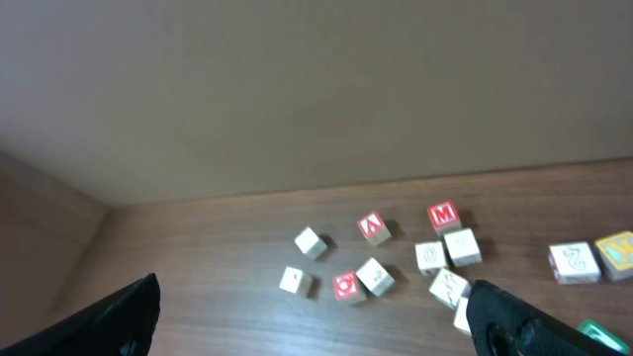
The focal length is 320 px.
1. Would moving right or moving left take the gripper away from the pale block at (572, 261)? Answer in JSON.
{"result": "left"}
2. In this image, would the pale block at (572, 261) be right or left of the P-faced cube at (429, 250)? Answer in JSON.
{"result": "right"}
3. Say the pale cube at (462, 247) slides left. Does it end up farther from the gripper? Answer in JSON.
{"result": false}
